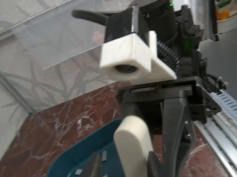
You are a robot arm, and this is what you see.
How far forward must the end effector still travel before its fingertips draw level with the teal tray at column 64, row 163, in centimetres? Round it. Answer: 19 centimeters
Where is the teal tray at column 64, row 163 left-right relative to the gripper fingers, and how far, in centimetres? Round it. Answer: left: 16 centimeters
